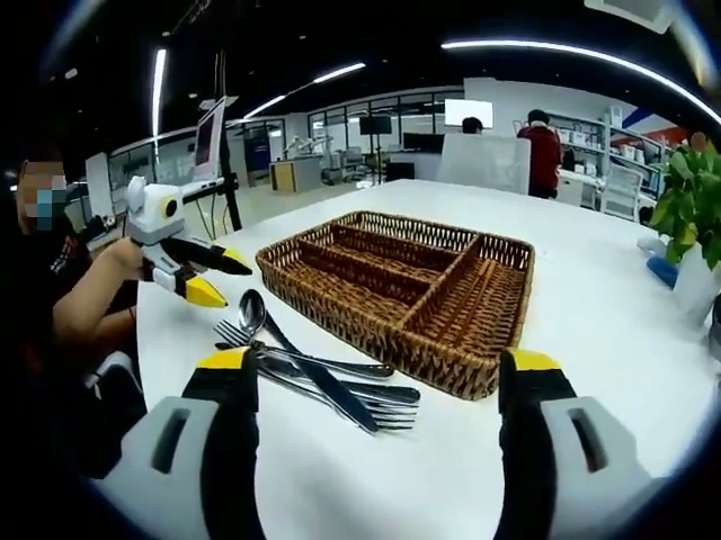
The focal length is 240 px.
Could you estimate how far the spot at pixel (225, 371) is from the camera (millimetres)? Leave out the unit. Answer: 76
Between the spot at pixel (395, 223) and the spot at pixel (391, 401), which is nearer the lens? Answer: spot at pixel (391, 401)
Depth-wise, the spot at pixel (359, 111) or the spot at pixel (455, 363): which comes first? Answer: spot at pixel (455, 363)
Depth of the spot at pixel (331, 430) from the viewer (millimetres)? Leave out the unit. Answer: 149
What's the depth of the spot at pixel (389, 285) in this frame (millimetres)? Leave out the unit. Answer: 293
